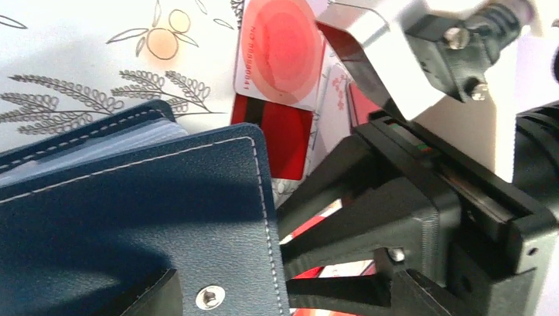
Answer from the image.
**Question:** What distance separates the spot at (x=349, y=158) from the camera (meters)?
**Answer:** about 0.147 meters

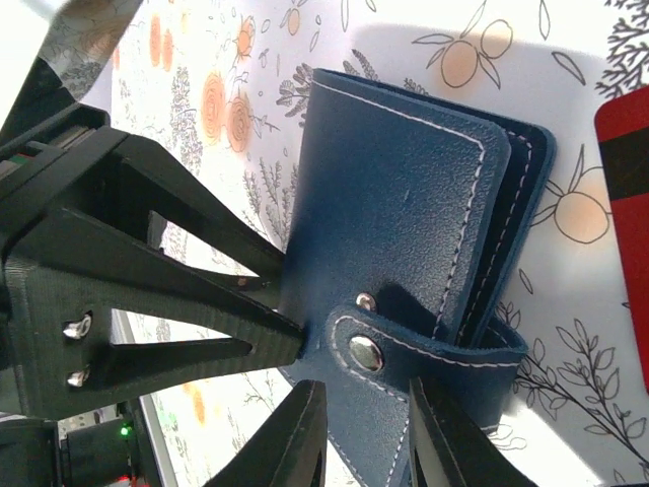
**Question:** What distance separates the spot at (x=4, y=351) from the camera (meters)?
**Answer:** about 0.120 meters

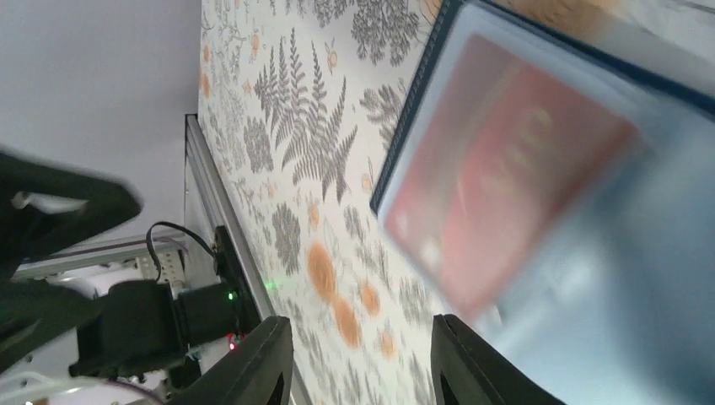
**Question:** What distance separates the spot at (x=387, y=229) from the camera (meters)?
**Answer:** about 0.162 meters

